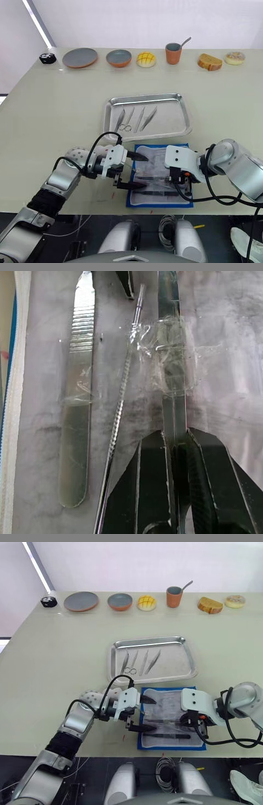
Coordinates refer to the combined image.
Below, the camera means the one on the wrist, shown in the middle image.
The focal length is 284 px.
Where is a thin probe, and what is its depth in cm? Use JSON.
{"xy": [118, 414], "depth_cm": 12.0}
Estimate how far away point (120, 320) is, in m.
0.126
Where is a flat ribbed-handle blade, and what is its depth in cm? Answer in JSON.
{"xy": [78, 385], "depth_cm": 12.5}
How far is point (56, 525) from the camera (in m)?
0.117
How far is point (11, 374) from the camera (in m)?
0.129
